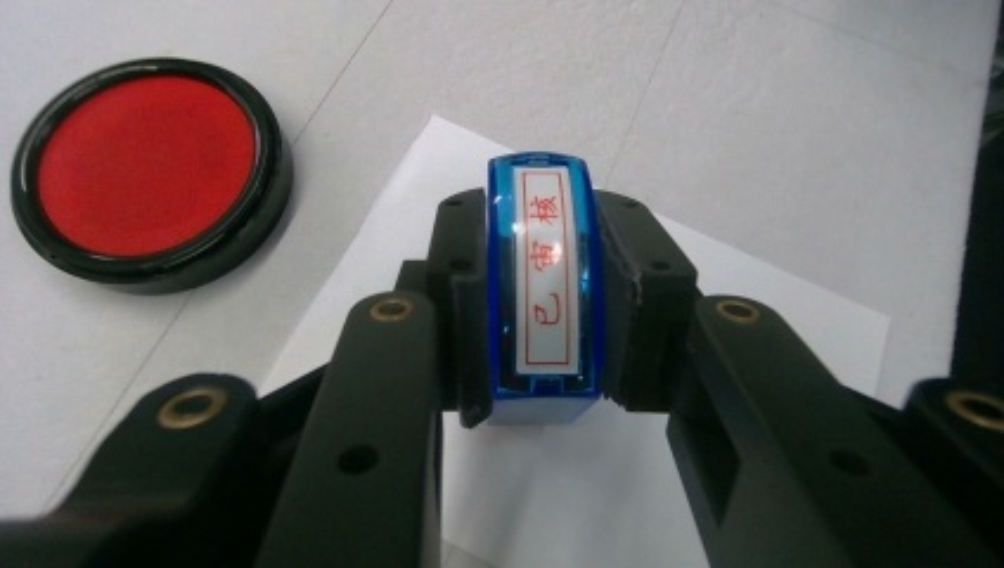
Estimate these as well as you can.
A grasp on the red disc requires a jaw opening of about 0.055 m.
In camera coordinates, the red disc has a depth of 0.138 m.
